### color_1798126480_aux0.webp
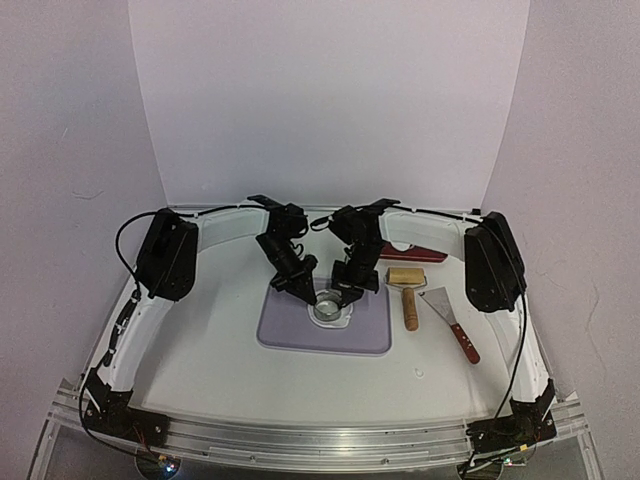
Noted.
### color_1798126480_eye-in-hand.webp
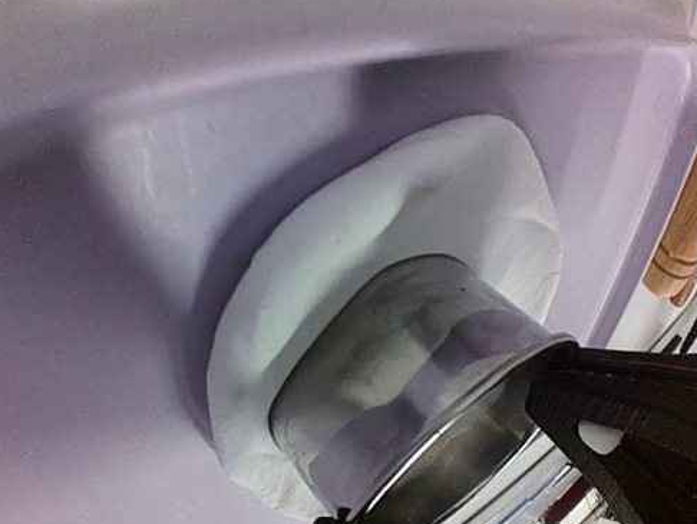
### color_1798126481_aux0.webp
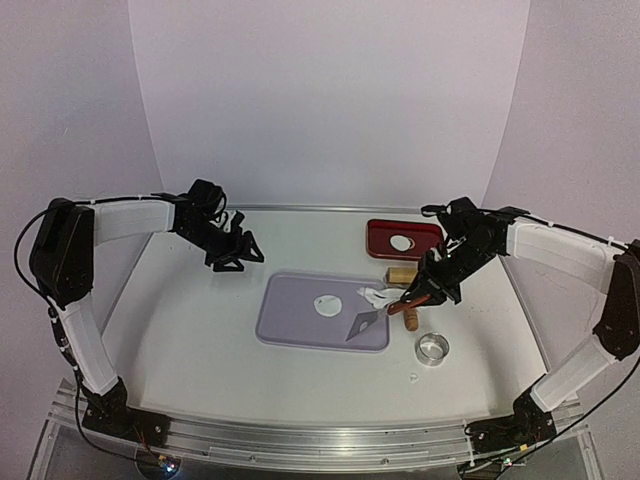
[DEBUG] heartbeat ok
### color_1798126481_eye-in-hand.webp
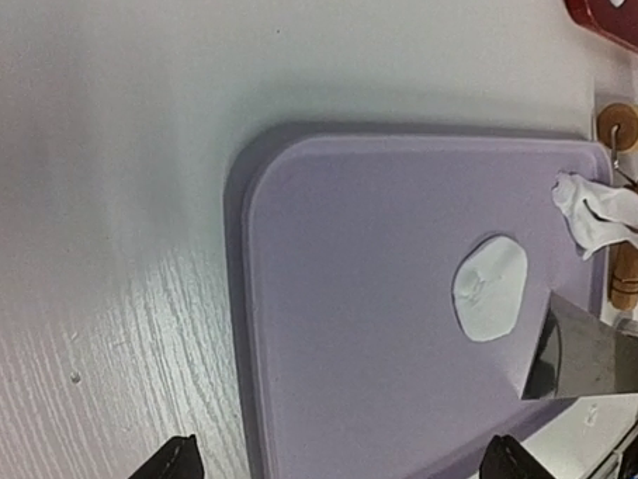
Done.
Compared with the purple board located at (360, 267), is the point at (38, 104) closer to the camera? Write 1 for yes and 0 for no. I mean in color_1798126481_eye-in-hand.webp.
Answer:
1
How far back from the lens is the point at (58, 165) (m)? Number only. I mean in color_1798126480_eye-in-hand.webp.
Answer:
0.054
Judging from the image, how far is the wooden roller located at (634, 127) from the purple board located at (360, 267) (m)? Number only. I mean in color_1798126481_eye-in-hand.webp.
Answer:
0.260
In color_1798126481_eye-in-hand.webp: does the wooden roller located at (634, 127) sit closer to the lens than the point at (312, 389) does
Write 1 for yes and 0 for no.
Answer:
0
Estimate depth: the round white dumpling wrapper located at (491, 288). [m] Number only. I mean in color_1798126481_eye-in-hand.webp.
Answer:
0.277
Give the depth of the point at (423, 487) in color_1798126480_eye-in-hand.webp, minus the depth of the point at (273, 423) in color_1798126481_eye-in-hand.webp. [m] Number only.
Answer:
-0.086
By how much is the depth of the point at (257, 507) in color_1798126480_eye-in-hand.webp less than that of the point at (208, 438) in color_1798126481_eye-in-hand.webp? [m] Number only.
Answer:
0.067
